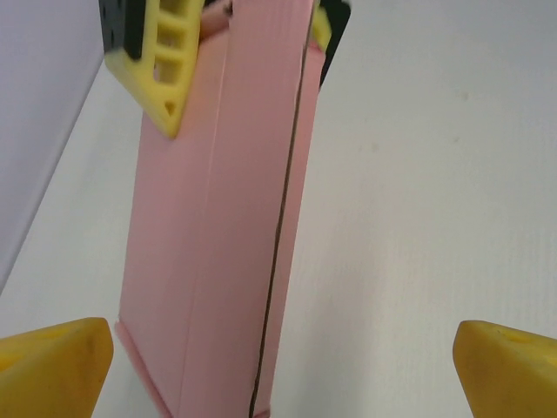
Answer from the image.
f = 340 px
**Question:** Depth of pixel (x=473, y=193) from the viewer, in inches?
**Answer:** Around 10.0 inches

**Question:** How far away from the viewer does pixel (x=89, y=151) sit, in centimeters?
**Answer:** Around 49.2 centimeters

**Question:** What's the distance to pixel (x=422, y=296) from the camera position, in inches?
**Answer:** Around 9.7 inches

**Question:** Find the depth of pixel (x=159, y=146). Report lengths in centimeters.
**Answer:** Around 14.1 centimeters

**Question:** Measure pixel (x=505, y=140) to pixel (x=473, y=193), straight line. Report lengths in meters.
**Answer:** Around 0.049 meters

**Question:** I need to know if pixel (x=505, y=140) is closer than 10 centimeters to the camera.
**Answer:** No

